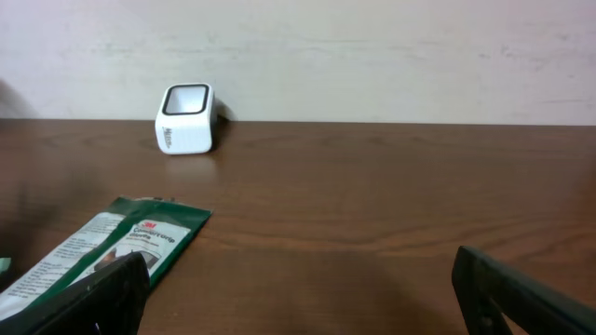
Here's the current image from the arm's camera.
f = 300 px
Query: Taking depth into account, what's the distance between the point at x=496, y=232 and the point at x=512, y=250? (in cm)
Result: ~2.8 cm
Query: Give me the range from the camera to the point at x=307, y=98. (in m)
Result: ~0.587 m
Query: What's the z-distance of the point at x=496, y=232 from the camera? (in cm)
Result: ~33.8 cm
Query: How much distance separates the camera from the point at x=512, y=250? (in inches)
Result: ~12.3 in
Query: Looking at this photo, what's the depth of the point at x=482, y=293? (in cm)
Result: ~8.0 cm
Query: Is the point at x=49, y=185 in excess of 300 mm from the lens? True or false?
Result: True
